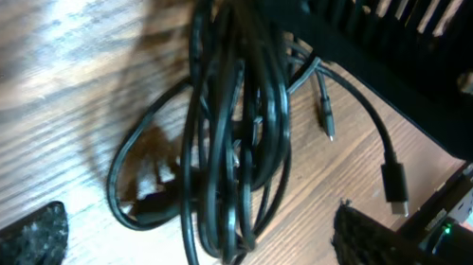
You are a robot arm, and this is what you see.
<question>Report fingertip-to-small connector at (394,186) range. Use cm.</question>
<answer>11.4</answer>
